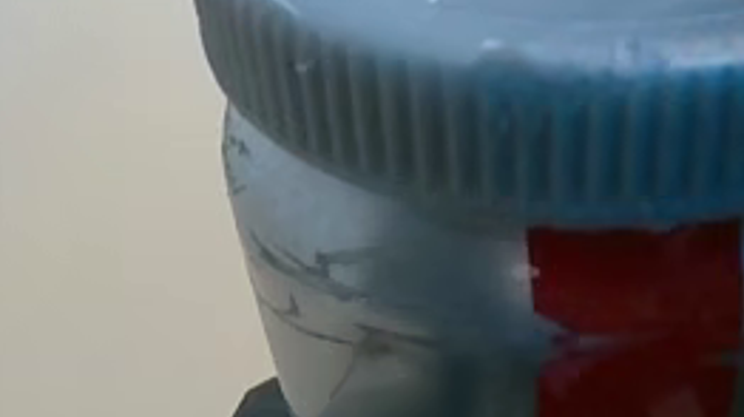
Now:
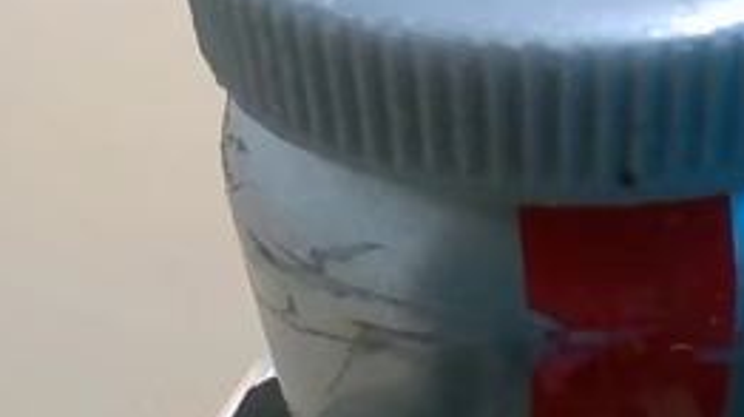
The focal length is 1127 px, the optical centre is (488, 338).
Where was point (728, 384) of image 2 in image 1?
on the gripper
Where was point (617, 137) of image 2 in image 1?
on the gripper
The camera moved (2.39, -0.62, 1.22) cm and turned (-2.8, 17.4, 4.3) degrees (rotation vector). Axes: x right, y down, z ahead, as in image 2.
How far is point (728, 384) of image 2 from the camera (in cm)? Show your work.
Match in image 1: it moves with the camera, so can't triangulate
Depth by eye: about 7.4 cm
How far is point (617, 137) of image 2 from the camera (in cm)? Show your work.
Match in image 1: it moves with the camera, so can't triangulate
Depth by eye: about 6.0 cm
